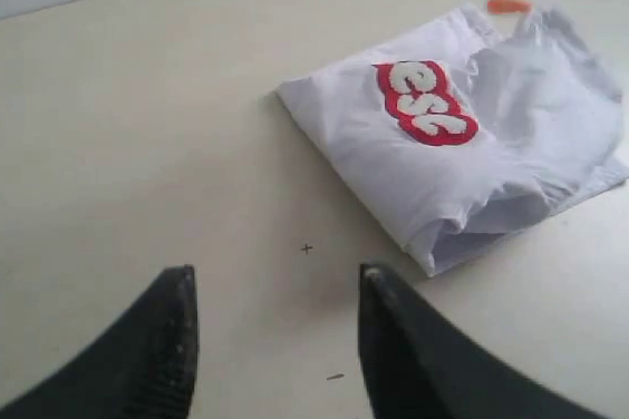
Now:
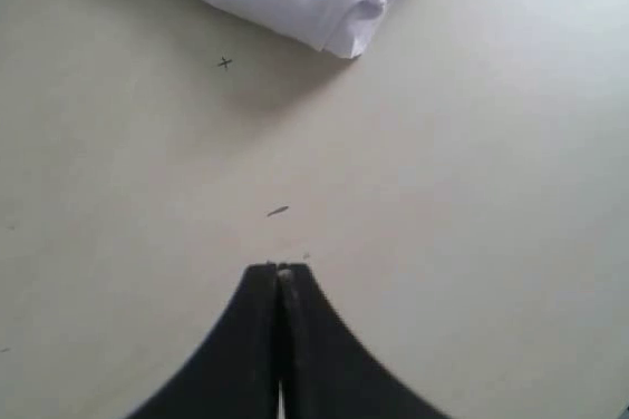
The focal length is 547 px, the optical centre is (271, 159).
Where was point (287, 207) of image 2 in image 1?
[342, 375]
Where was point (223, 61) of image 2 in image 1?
[305, 247]
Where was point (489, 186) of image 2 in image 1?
hidden
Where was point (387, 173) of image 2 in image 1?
hidden
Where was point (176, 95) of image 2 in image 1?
[265, 271]
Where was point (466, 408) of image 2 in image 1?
out of view
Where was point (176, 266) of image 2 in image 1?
[248, 414]
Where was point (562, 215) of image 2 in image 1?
out of view
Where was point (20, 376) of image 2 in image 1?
out of view
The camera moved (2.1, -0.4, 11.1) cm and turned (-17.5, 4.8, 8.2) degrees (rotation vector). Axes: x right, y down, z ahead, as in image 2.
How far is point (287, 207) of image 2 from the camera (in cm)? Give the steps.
Match in image 1: (342, 375)
Lens distortion: small
With the camera's turn undone = (342, 375) rotated by (17.5, -4.8, -8.2) degrees = (309, 189)
Disparity in x = 309 - 287 = 22 px
Pixels from centre = 309 - 271 = 38 px
Depth = (focal length * move right - pixels from centre * move ahead) / disparity = (547 * 2.1 - 38 * 11.1) / 22 = (1148.7 - 421.8) / 22 = 726.9 / 22 = 33.0 cm
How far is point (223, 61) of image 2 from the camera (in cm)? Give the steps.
Match in image 1: (305, 247)
Lens distortion: small
With the camera's turn undone = (305, 247) rotated by (17.5, -4.8, -8.2) degrees = (259, 77)
Disparity in x = 259 - 223 = 36 px
Pixels from centre = 259 - 271 = -12 px
Depth = (focal length * move right - pixels from centre * move ahead) / disparity = (547 * 2.1 - (-12) * 11.1) / 36 = (1148.7 - (-133.2)) / 36 = 1281.9 / 36 = 35.6 cm
